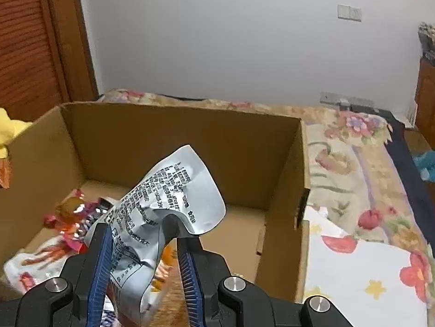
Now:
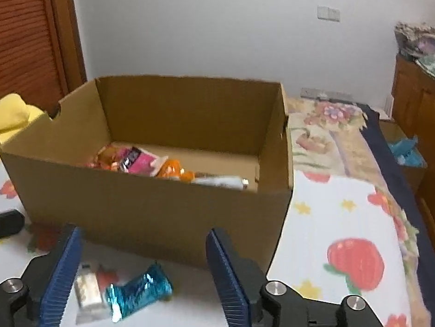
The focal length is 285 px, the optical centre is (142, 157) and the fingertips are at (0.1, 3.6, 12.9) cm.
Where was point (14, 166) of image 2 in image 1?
out of view
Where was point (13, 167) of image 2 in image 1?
out of view
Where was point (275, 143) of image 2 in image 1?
[289, 197]
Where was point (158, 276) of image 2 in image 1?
out of view
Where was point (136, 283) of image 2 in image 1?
out of view
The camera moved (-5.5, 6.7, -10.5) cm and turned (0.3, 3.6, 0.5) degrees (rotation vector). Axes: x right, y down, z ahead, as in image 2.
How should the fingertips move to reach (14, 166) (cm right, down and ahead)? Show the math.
Same point in image 1: out of view, so can't triangulate
Depth ≈ 30.4 cm
Right of the camera ≈ -14.7 cm
Down from the camera ≈ 0.9 cm
From the fingertips = (right, down, depth) - fingertips = (-14.7, 0.9, 30.4) - (0.1, 3.6, 12.9) = (-14.8, -2.7, 17.5) cm
If I closed now, would that point be between the fingertips? no
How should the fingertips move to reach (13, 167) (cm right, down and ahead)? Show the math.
Same point in image 1: out of view, so can't triangulate
Depth ≈ 30.7 cm
Right of the camera ≈ -15.1 cm
Down from the camera ≈ 1.1 cm
From the fingertips = (right, down, depth) - fingertips = (-15.1, 1.1, 30.7) - (0.1, 3.6, 12.9) = (-15.2, -2.5, 17.8) cm
If I closed now, would that point be between the fingertips? no
